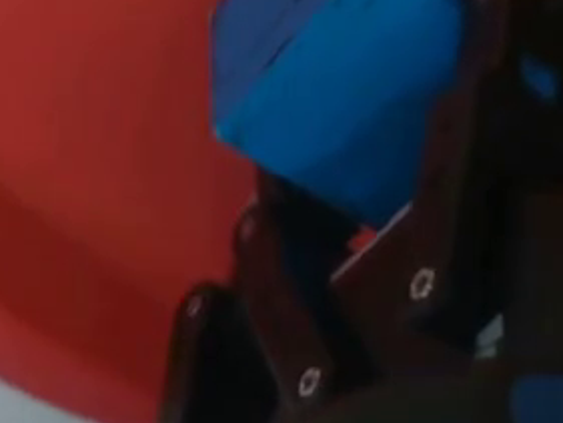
> Give the depth of the spot at (167, 171) relative to the camera.
32.6 cm
> i need the depth for the spot at (69, 257)
33.3 cm
> Work out how far the spot at (185, 101) is from the camera's viewpoint.
31.3 cm
